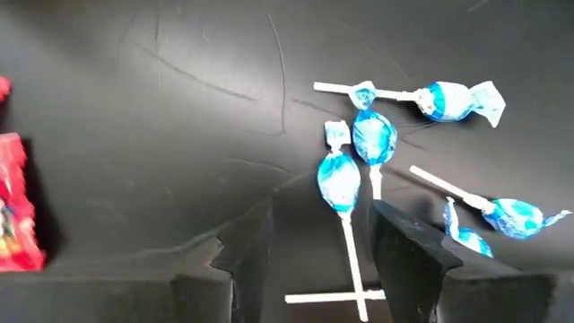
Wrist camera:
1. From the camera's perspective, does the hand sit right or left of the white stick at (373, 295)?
left
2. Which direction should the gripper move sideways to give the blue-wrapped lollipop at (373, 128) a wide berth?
left
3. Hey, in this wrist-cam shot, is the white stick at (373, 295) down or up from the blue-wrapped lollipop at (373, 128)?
down
